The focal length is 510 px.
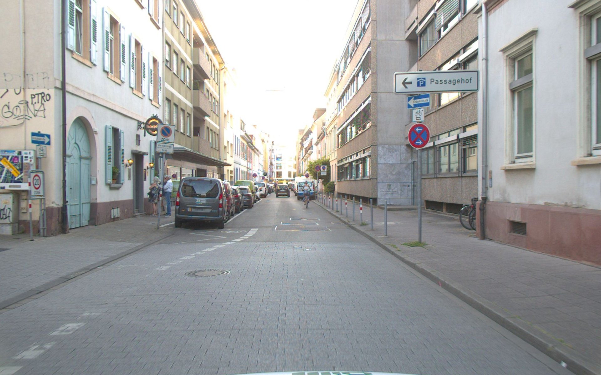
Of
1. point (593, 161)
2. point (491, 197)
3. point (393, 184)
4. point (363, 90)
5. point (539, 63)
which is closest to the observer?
point (593, 161)

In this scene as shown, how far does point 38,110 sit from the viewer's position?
1354 cm

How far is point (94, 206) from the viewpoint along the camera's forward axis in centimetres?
1688

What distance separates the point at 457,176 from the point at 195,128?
23814 millimetres

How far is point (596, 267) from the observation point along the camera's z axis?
8063 mm

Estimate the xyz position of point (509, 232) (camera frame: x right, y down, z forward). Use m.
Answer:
(4.72, 1.05, 11.68)

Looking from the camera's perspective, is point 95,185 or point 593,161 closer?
point 593,161

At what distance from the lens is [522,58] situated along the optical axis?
37.9 feet

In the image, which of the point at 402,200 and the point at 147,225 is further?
the point at 402,200

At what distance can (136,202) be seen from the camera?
21.1 metres

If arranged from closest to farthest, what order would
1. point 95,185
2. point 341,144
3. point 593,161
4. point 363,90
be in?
1. point 593,161
2. point 95,185
3. point 363,90
4. point 341,144

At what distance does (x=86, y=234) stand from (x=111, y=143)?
15.4ft

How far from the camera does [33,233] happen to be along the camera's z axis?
1345cm

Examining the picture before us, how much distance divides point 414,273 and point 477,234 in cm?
535

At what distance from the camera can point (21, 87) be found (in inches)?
543

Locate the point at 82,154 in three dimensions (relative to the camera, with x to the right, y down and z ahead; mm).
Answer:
(-7121, -904, 16142)

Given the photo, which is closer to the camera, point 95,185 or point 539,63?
point 539,63

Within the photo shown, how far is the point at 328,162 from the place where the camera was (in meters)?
61.0

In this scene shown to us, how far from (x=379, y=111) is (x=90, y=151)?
18440 millimetres

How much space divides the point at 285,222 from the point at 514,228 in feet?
35.3

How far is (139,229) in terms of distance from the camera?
1675 cm

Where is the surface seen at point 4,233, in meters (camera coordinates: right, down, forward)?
(-8.00, 1.24, 13.44)

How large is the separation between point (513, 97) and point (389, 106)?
757 inches
